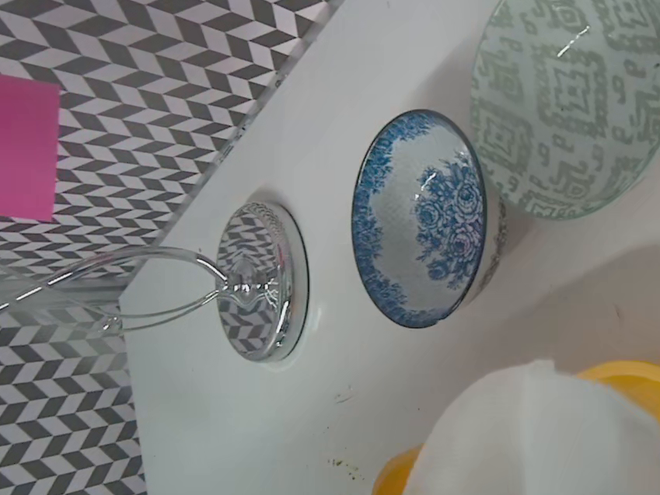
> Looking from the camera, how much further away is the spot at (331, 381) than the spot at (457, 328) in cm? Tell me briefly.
Around 12.1 cm deeper.
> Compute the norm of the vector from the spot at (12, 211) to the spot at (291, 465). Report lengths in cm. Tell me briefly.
Somewhere around 27.8 cm.
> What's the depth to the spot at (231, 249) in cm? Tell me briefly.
Close to 58.5 cm.
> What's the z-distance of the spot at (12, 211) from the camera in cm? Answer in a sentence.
Its depth is about 42.0 cm.
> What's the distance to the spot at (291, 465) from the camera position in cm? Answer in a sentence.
The camera is 52.0 cm from the spot at (291, 465).
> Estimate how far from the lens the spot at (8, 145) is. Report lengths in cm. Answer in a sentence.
It's about 39.9 cm away.
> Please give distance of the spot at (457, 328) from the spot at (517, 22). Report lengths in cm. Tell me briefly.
About 18.4 cm apart.
